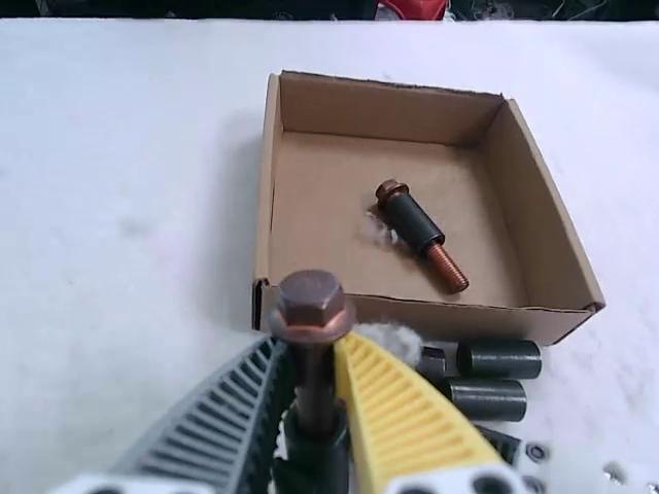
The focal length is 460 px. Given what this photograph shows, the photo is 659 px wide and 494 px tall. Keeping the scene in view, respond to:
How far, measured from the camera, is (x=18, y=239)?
24.1 centimetres

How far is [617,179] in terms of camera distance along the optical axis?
322mm

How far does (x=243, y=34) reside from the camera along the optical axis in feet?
1.273

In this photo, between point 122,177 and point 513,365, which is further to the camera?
point 122,177

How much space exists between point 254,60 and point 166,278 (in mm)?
212

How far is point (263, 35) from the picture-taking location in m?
0.390

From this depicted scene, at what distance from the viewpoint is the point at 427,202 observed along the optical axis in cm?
29.4

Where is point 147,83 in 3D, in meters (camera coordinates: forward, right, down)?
(0.335, -0.131, -0.119)

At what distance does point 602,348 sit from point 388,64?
0.267 meters

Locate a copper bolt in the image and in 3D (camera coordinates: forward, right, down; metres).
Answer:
[312, 310], at (0.114, -0.004, 0.015)

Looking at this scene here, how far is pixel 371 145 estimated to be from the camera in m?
0.323

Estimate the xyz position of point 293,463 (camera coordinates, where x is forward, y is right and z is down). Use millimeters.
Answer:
(133, -10, 61)

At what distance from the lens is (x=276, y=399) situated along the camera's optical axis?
0.103m

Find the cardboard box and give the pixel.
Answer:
(274, 186)

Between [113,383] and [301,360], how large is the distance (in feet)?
0.397

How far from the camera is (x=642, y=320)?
0.252 meters

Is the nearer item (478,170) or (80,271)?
(80,271)

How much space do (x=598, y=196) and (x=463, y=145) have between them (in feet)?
0.309

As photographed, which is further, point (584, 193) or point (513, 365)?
point (584, 193)
